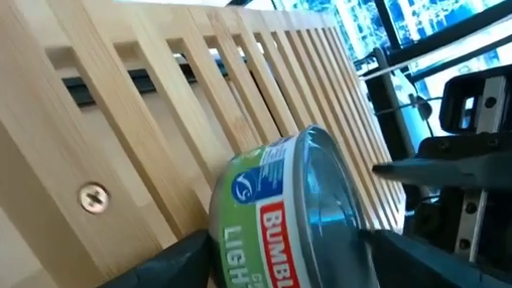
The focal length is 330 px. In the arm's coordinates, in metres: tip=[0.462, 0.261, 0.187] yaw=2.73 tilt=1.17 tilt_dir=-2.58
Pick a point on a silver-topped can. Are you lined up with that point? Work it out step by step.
Silver-topped can: at (295, 275)
Where the gripper would land if lowered straight down: (283, 241)
Gap right in the image ~ -0.014 m (measured in the arm's xy plane; from this camera angle, the point appears right of the landing spot)
Gap up in the image ~ -0.016 m
Image right, in the arm's axes = (cos(yaw), sin(yaw)) = (cos(2.73), sin(2.73)) = (-0.916, 0.400)
Image up, in the arm's axes = (-sin(yaw), cos(yaw)) = (-0.400, -0.916)
Move = gap right * image right + gap up * image up = -0.014 * (-0.916, 0.400) + (-0.016) * (-0.400, -0.916) = (0.019, 0.009) m
New position = tip + move = (0.462, 0.261) + (0.019, 0.009) = (0.481, 0.270) m
Distance to move = sqrt(0.019**2 + 0.009**2) = 0.021 m
Lined up (within 0.02 m)? 0.021 >= 0.02, so no
